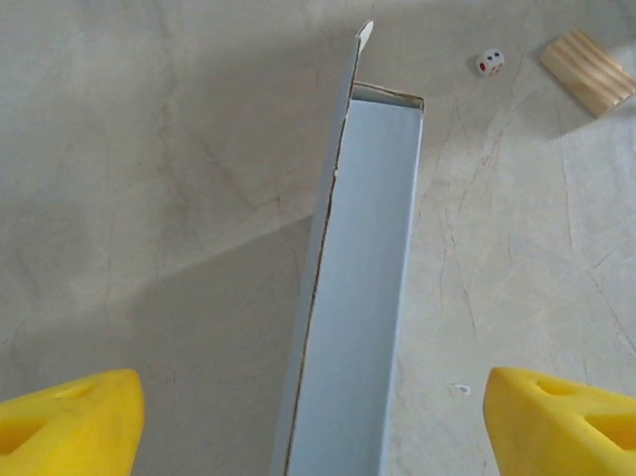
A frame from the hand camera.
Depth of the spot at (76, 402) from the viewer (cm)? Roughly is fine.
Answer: 7
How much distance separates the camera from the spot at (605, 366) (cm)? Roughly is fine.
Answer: 25
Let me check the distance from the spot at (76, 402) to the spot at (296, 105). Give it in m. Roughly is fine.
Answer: 0.26
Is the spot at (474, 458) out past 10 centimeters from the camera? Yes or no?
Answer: Yes.
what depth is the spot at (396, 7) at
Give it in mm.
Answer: 329
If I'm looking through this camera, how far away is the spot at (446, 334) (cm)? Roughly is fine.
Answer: 26
